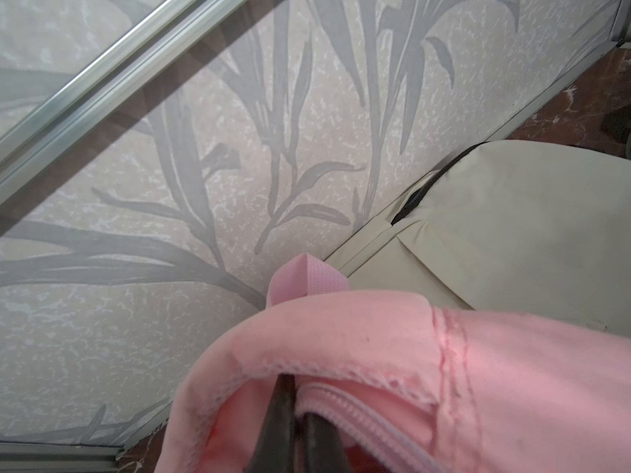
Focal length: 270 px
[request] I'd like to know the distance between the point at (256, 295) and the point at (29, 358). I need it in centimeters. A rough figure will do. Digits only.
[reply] 30
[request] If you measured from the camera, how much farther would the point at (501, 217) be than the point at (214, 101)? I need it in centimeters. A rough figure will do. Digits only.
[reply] 11
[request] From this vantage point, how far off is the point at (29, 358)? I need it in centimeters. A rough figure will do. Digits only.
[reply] 31
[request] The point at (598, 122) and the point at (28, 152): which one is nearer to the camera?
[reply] point at (28, 152)
